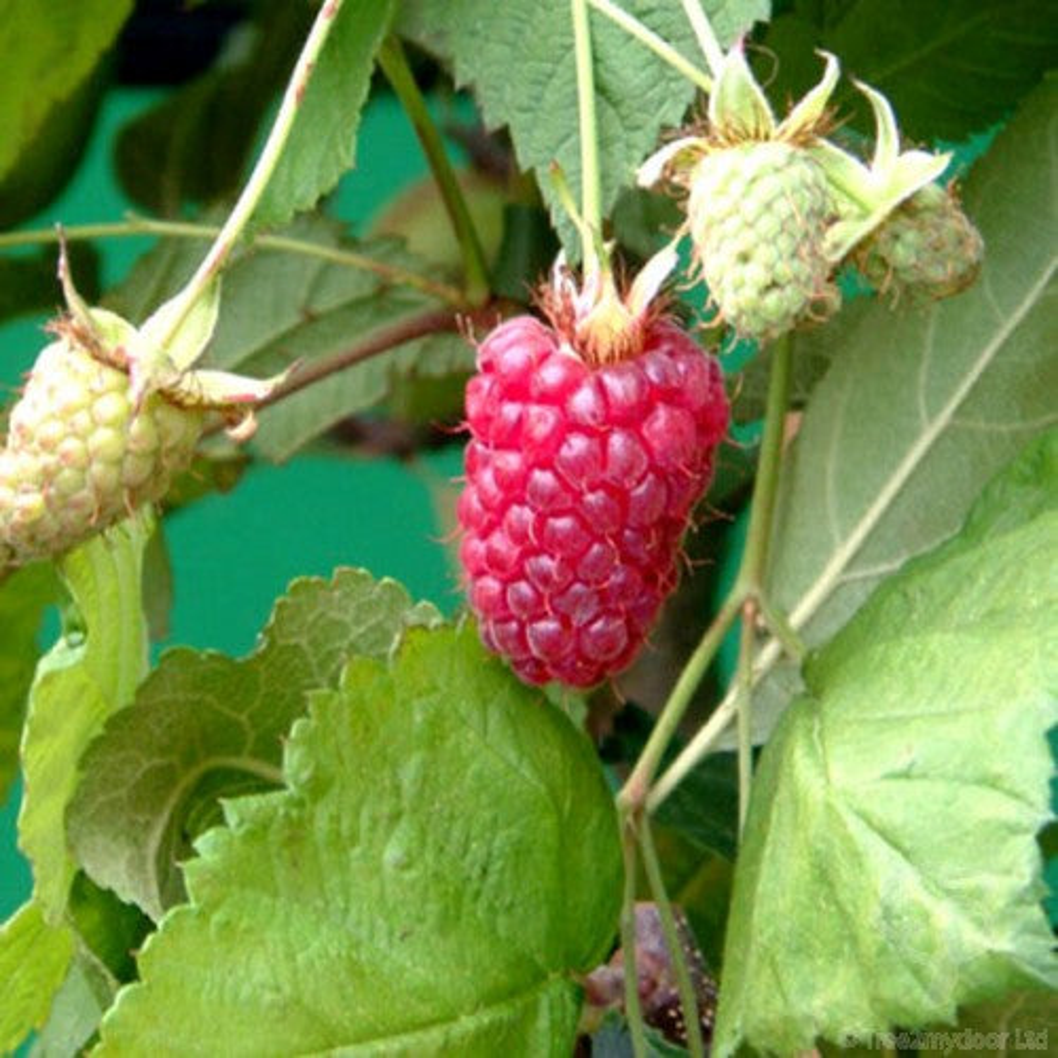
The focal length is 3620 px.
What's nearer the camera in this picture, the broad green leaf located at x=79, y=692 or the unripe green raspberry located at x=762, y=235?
The unripe green raspberry.
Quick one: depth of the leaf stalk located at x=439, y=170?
~15.9 in.
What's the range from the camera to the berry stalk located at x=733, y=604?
~13.7 in.
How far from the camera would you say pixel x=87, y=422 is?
~12.1 in.
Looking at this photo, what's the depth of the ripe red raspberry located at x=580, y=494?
~12.5 in.
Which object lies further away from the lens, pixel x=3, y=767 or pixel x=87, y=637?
Pixel x=3, y=767.
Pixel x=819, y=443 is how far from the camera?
~14.9 in.
